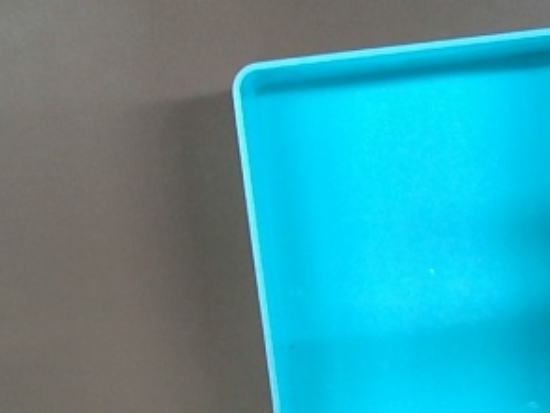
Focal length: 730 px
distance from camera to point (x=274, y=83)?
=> 478 mm
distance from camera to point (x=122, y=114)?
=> 503 mm
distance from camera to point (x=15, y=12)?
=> 492 mm
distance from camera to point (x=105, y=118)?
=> 503 mm
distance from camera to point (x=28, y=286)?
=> 519 mm
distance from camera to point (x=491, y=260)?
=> 517 mm
